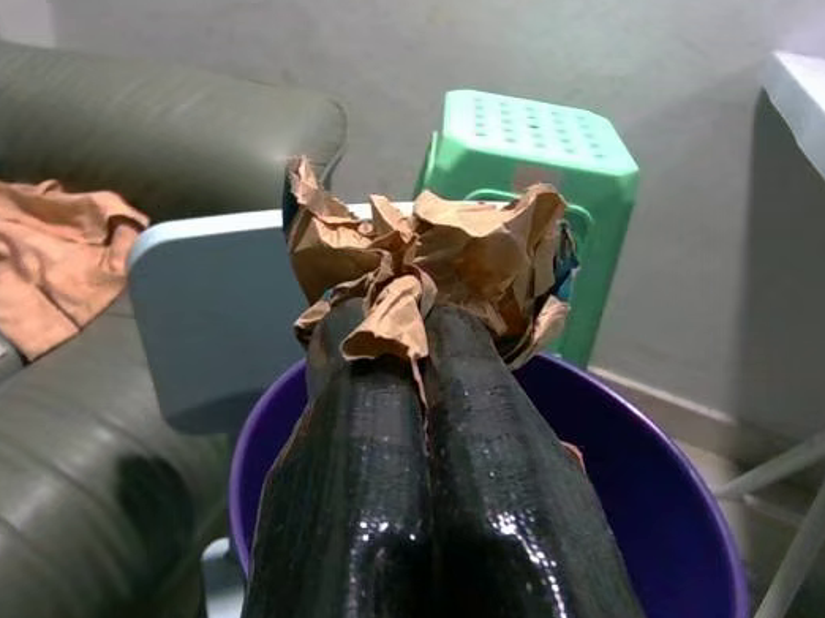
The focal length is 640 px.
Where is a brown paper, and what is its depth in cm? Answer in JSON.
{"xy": [478, 256], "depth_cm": 11.1}
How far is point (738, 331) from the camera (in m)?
1.15
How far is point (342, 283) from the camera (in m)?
0.12
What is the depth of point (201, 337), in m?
0.51
